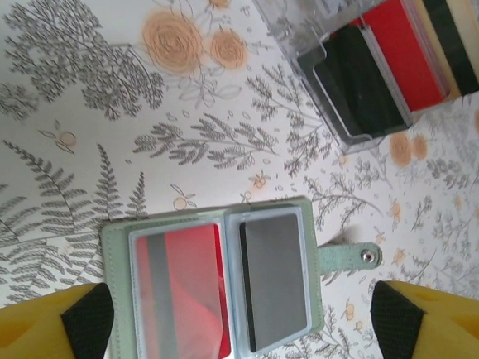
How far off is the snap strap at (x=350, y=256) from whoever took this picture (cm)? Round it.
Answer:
24
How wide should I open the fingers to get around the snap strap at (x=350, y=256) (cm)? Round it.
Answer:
2
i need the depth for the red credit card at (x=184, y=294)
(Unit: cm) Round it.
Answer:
19
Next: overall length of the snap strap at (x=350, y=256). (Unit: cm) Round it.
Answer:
5
